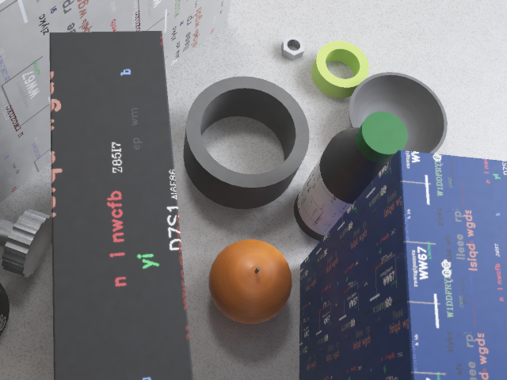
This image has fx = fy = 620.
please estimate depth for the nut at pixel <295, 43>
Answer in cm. Roughly 58 cm.
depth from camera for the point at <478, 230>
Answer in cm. Around 29 cm.
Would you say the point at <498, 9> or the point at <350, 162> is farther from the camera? The point at <498, 9>.
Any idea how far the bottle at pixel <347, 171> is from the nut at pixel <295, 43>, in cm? That's roughly 21 cm.
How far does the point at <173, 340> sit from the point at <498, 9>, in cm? About 53 cm apart.
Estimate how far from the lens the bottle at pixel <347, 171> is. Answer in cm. The bottle at pixel <347, 171> sits about 41 cm away.
